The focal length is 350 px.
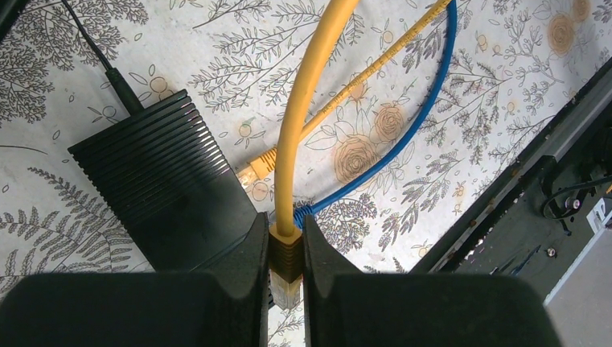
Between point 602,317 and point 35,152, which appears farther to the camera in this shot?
point 602,317

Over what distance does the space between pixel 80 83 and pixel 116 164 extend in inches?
2.17

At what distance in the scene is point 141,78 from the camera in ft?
0.648

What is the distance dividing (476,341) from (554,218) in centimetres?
40.9

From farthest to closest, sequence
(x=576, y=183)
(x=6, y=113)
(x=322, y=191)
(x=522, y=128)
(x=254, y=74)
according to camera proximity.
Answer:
(x=576, y=183), (x=522, y=128), (x=322, y=191), (x=254, y=74), (x=6, y=113)

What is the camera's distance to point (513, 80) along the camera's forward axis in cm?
32.4

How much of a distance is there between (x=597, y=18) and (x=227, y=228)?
428 mm

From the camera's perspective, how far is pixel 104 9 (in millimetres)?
186

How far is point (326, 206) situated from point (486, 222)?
180mm

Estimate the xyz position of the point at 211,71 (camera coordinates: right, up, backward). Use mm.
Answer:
(-59, 64, -213)

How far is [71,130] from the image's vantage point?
18.5cm

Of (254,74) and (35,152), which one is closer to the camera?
(35,152)

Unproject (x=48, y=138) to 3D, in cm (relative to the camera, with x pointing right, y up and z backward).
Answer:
(-14.0, 1.9, -18.1)

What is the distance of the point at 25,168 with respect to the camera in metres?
0.178

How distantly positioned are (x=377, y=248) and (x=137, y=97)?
0.204 metres

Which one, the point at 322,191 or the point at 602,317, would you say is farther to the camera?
the point at 602,317

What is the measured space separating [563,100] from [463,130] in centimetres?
14.0

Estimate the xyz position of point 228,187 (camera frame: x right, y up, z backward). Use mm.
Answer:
(-46, -8, -203)

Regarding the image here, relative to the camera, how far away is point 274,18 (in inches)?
8.91

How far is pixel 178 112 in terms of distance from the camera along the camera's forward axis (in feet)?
0.595

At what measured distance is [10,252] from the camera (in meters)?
0.179

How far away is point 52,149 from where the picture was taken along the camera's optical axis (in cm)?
18.3

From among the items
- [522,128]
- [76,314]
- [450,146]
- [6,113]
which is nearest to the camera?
[76,314]
